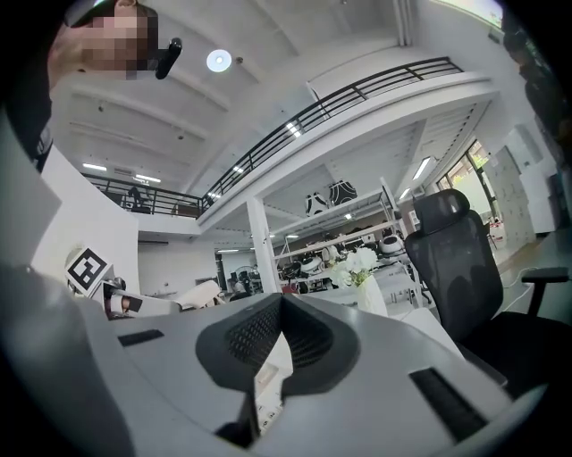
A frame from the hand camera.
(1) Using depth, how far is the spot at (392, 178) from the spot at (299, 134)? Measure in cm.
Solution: About 286.9 cm
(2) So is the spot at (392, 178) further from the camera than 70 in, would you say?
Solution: Yes
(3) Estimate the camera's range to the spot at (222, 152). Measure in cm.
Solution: About 390.5 cm
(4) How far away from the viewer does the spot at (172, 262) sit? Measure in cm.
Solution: About 363.0 cm
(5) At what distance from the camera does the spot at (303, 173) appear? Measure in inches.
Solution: About 82.7 in
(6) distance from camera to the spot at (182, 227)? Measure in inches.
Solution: About 133.7 in
